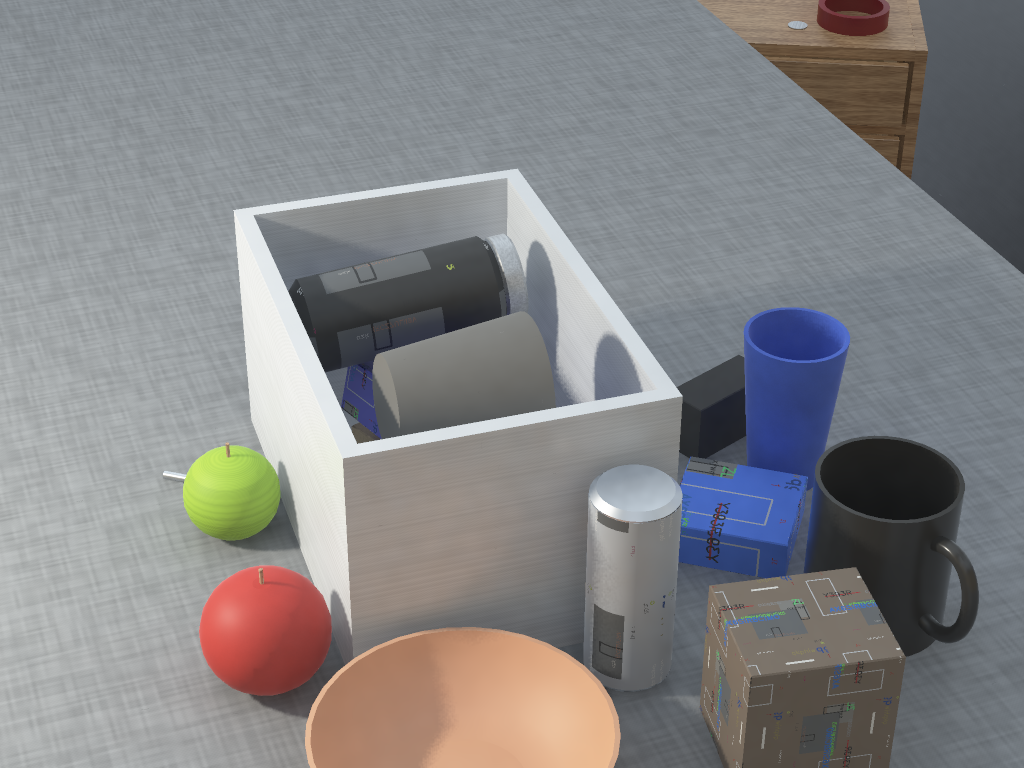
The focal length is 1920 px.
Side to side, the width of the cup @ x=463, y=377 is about 56mm.
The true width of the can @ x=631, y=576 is 52mm.
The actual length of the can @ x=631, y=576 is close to 139mm.
